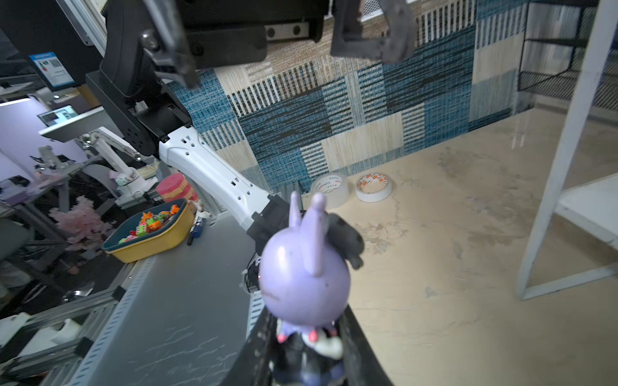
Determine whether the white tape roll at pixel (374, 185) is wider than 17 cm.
no
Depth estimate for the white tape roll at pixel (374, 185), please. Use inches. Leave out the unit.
21.8
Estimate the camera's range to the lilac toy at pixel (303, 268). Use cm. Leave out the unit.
6.5
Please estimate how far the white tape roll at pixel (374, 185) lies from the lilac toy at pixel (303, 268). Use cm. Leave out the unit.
52.1
